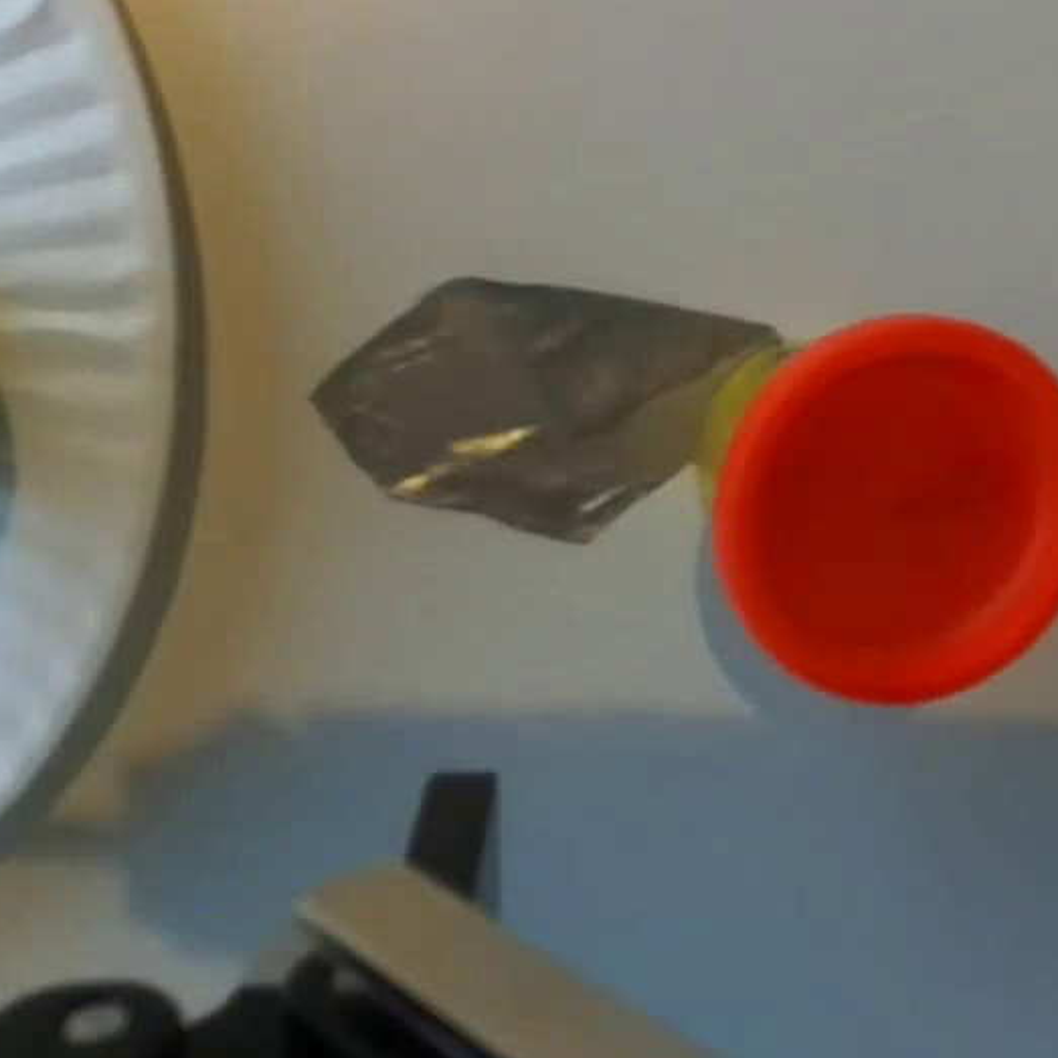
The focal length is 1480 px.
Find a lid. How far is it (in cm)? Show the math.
Location: (907, 506)
Edges: (905, 318), (905, 702)
Size in the image = 702 - 318 = 384 px
Physical size ≈ 5.0 cm
Depth = focal length · physical size / size in the image = 1480 · 5.0 / 384 = 19.3 cm
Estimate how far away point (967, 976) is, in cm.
27.0
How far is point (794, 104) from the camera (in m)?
0.228
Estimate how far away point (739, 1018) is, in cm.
26.6
